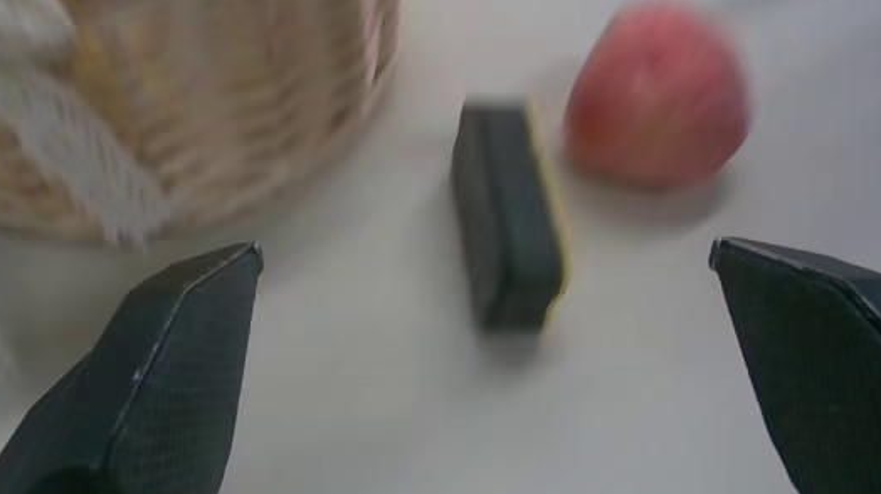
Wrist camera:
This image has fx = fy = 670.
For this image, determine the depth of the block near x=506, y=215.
about 187 millimetres
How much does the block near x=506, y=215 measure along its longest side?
about 75 millimetres
